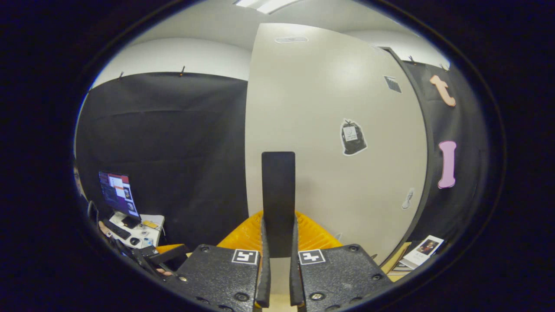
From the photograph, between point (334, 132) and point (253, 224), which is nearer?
point (253, 224)

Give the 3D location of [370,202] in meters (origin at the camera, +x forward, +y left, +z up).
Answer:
(0.147, -0.122, -0.065)

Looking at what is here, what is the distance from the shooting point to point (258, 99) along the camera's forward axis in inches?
7.13

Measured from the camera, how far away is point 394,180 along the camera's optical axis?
0.433 ft

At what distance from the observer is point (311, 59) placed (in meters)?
0.165

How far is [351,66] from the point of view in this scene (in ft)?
0.477

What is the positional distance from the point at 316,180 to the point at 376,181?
0.268 ft

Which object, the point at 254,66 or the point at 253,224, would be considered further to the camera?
the point at 254,66

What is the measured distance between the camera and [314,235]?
0.087m

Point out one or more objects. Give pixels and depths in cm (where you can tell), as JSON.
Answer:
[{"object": "door", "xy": [330, 108], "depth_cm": 16.6}, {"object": "monitor", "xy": [118, 193]}, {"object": "handle", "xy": [278, 195], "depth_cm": 11.9}]

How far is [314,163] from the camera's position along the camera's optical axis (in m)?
0.176

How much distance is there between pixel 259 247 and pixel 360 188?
0.147 meters

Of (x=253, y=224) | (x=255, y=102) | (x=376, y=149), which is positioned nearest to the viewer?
(x=253, y=224)

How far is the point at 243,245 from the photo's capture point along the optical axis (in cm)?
7.4

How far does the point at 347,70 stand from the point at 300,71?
2.86 inches

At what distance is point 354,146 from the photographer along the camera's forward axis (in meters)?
0.158

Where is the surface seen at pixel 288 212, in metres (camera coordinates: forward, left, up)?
(0.119, -0.009, -0.055)
